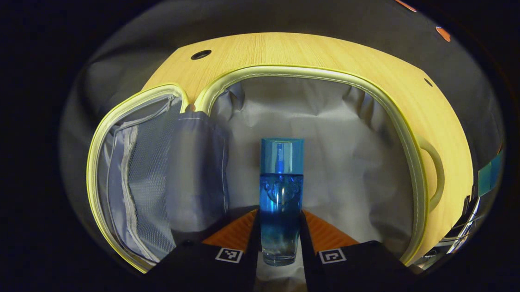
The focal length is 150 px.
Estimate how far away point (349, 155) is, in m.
0.17
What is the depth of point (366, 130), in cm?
17.8
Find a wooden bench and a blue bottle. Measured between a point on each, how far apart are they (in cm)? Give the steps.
Wooden bench: pixel (281, 50), depth ≈ 25.5 cm
Blue bottle: pixel (281, 197), depth ≈ 11.9 cm
Offset across the image ≈ 29.5 cm
Depth offset = 25.5 - 11.9 = 13.6 cm
Straight-line distance = sqrt(offset across the image^2 + depth offset^2) = sqrt(29.5^2 + 13.6^2) = 32.5 cm
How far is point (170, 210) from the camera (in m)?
0.08
